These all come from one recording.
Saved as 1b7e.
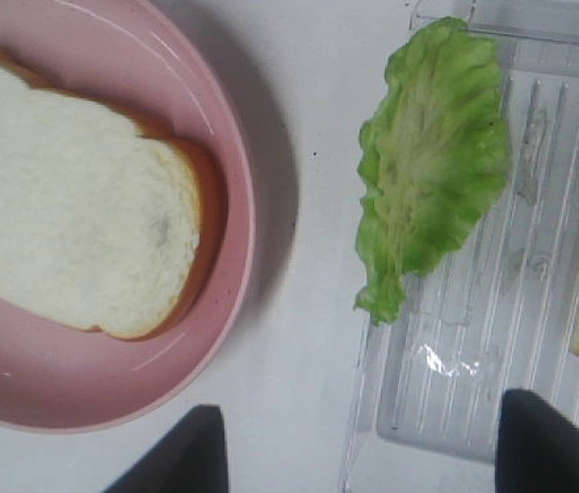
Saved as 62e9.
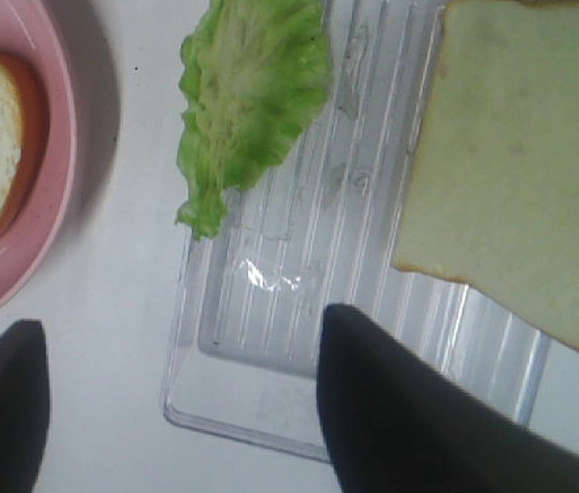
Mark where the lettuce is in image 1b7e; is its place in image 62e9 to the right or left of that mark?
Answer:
left
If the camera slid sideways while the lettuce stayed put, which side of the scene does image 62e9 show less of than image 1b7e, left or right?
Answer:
left
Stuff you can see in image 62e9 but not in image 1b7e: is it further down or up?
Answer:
down
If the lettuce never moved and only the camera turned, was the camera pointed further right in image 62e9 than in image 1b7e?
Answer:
yes
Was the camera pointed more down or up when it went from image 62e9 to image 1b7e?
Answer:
up
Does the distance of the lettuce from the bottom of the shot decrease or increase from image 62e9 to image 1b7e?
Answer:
decrease
